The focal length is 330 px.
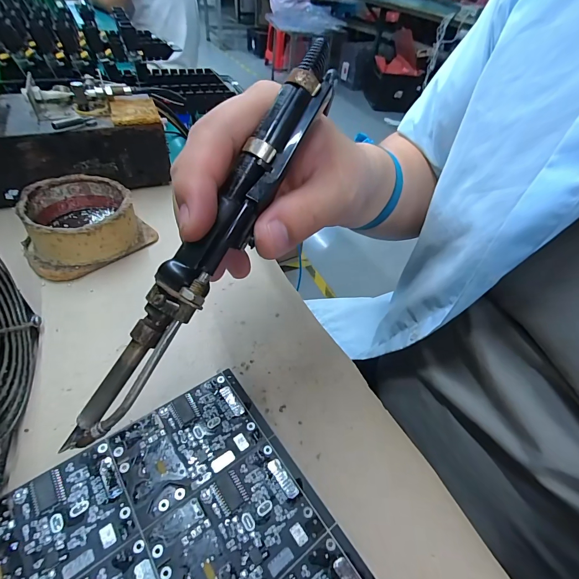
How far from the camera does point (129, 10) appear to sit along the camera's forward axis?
1.13 metres

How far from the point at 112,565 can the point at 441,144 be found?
36.6 cm

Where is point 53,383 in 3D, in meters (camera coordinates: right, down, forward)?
(-0.148, 0.059, 0.207)

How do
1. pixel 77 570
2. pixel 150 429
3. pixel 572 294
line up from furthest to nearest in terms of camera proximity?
pixel 572 294 → pixel 150 429 → pixel 77 570

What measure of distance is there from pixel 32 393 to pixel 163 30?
152.6 cm

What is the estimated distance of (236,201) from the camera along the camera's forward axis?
0.14m

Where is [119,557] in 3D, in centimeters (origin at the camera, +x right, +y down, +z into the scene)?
(-6.8, 10.7, 13.2)

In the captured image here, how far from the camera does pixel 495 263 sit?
20.2cm

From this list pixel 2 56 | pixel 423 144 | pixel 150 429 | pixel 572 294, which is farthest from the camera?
pixel 2 56

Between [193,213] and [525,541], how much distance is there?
0.29m

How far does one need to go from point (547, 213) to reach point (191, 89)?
1.766 ft

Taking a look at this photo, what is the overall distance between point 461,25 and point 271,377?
2.83m

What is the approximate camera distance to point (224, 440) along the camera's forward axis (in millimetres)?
166

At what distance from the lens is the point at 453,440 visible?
253 millimetres

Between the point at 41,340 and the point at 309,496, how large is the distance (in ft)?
0.67

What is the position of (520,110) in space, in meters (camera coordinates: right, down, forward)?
(0.140, -0.109, 0.200)

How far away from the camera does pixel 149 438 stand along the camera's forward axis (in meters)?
0.16

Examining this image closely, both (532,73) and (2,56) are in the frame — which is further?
(2,56)

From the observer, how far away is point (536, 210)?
0.18m

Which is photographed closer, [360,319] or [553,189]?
[553,189]

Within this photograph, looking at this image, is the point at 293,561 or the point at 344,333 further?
the point at 344,333

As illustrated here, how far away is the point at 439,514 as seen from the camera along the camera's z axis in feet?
0.59

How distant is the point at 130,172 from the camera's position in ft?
1.15
